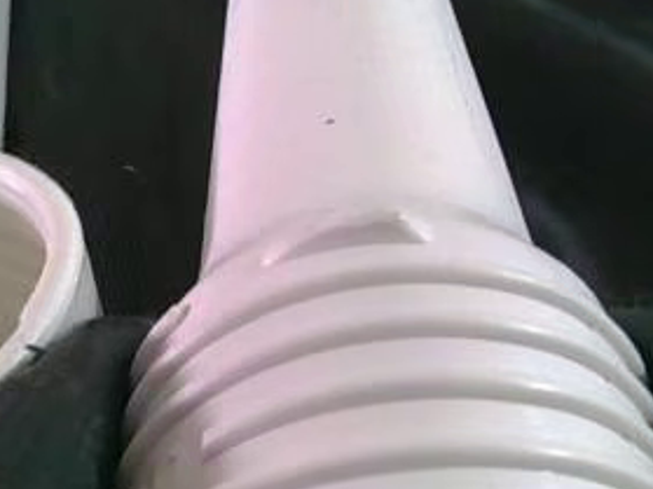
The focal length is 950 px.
Query: Is pixel [277, 483] or is pixel [251, 50] the farther one from the camera?
Result: pixel [251, 50]
Query: Which is the more distant of pixel [424, 57] and pixel [155, 370]?
Result: pixel [424, 57]
Query: Measured from the camera, is pixel [480, 181] farther than pixel [176, 354]?
Result: yes
